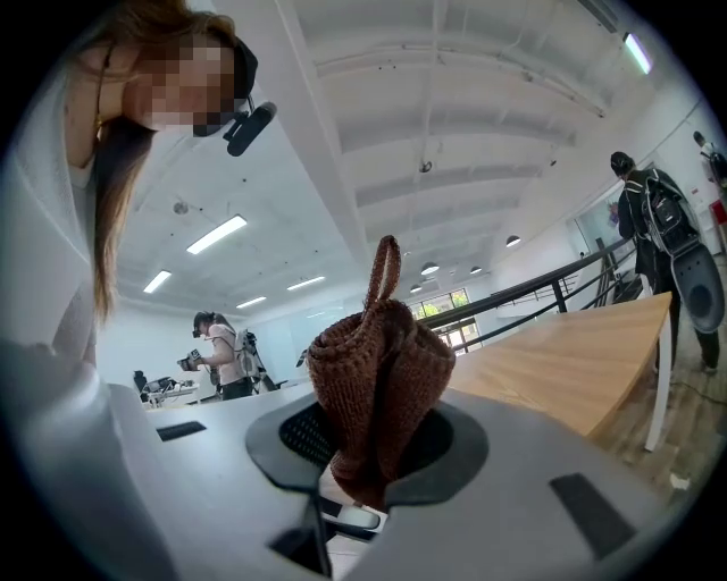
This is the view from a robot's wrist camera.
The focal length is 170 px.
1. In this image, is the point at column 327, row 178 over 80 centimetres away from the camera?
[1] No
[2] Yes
2
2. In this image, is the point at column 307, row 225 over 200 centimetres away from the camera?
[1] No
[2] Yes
2
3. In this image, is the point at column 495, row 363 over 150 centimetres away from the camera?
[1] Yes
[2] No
2
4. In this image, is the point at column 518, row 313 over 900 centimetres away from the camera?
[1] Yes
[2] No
2
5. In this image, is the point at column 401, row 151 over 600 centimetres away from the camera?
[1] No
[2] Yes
1
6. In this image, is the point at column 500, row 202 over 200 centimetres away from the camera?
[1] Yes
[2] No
1
